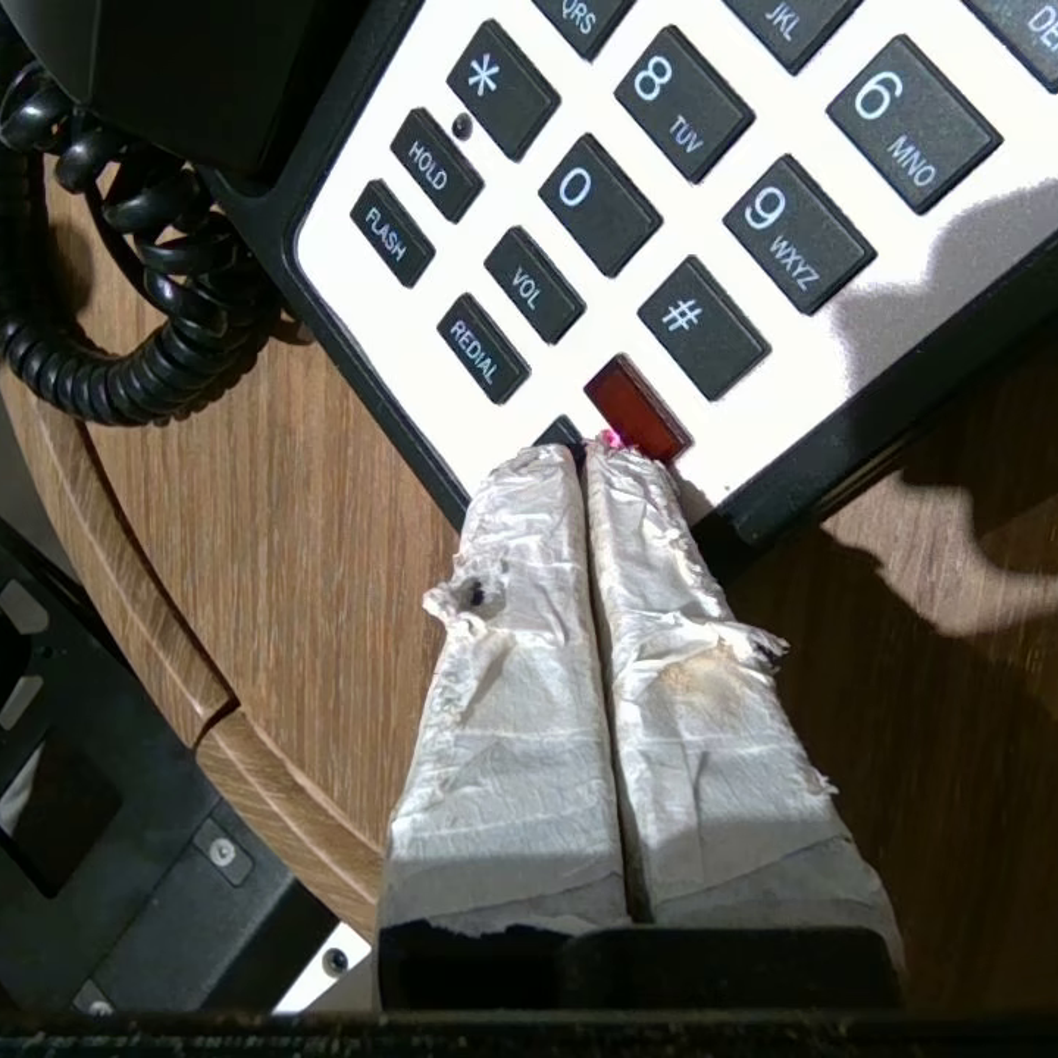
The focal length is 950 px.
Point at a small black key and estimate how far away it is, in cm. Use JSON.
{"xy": [920, 134], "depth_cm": 9.4}
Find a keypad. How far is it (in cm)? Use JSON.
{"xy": [678, 97], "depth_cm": 10.7}
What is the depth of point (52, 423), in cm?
23.6
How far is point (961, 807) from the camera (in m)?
0.147
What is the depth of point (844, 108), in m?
0.097
